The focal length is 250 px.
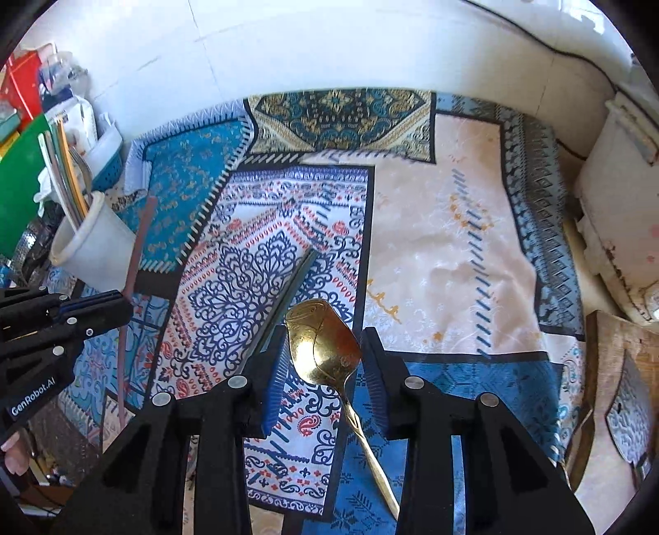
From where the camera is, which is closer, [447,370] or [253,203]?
[447,370]

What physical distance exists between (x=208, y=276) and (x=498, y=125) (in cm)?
38.0

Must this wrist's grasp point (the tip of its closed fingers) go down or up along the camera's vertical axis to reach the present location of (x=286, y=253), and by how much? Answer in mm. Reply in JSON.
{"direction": "up", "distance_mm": 53}

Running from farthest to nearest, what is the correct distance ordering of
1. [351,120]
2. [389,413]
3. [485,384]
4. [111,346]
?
[351,120] > [111,346] > [485,384] > [389,413]

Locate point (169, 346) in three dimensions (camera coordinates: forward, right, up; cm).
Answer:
(19.1, -13.6, -6.6)

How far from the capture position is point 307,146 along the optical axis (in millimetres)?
293

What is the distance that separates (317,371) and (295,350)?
0.051 feet

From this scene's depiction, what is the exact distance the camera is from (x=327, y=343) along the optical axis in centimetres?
12.2

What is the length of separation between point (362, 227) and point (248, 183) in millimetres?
145

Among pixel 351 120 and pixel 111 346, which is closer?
pixel 111 346

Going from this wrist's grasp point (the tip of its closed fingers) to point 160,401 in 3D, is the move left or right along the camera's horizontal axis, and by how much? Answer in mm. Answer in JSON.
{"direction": "left", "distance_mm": 54}

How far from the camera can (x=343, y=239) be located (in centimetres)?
22.1

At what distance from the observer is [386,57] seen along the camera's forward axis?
0.680 ft

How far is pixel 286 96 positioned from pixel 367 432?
36.2 cm

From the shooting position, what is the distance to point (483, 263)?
0.193 m

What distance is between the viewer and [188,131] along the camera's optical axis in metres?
0.321

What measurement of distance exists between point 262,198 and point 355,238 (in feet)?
0.357

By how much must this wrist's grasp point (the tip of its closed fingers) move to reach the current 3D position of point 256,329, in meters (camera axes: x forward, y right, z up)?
(0.064, -0.053, -0.008)

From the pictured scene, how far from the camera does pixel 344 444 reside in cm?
14.5

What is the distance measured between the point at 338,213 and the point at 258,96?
20.4 centimetres

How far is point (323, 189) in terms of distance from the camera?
250mm

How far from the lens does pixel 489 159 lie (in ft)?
0.793

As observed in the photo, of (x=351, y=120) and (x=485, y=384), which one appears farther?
(x=351, y=120)

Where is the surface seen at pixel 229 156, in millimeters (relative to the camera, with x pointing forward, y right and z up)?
(308, -128, 159)

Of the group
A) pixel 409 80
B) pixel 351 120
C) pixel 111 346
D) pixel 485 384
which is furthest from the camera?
pixel 351 120

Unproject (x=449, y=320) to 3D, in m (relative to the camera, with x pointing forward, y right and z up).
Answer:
(0.177, 0.098, -0.037)

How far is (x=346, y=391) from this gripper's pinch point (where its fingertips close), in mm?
60
